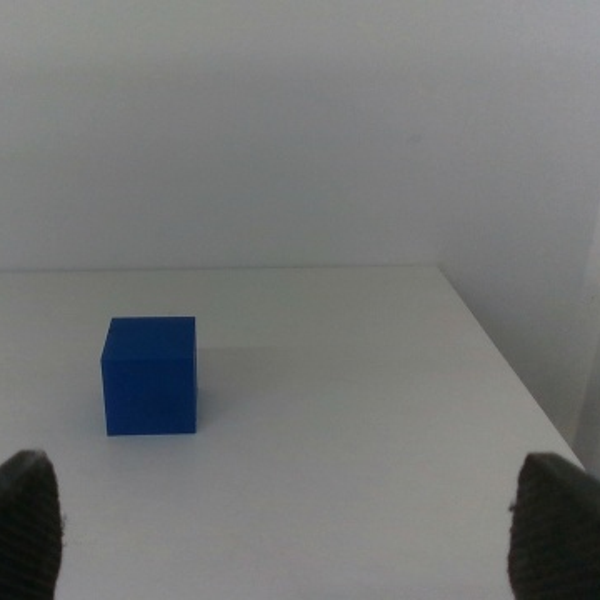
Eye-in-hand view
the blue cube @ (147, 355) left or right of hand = Left.
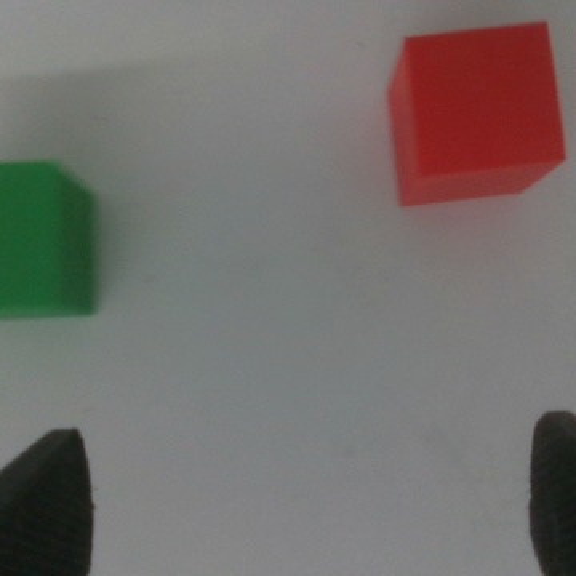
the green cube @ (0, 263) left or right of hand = Left.
